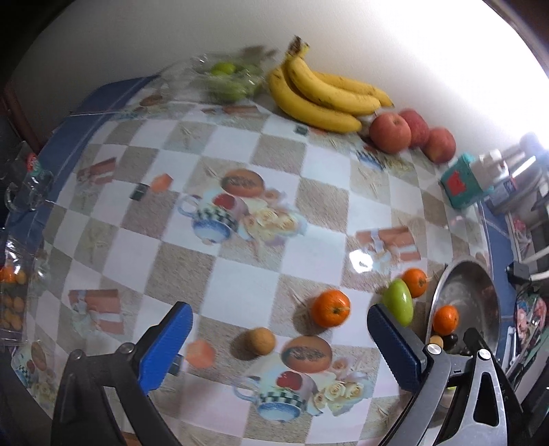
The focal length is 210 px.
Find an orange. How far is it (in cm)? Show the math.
Pixel: (330, 307)
Edges: (315, 324), (345, 294)
Size in pixels = sqrt((345 - 315)^2 + (324 - 294)^2) = 42 px
True size: about 3.8 cm
Distance = focal length * true size / size in pixels = 210 * 3.8 / 42 = 19.0 cm
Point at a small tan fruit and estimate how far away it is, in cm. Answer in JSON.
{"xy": [261, 340], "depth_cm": 16.4}
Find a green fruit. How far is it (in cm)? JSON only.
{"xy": [398, 306], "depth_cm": 18.0}
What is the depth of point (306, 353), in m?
0.184
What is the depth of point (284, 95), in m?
0.265
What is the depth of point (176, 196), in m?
0.222
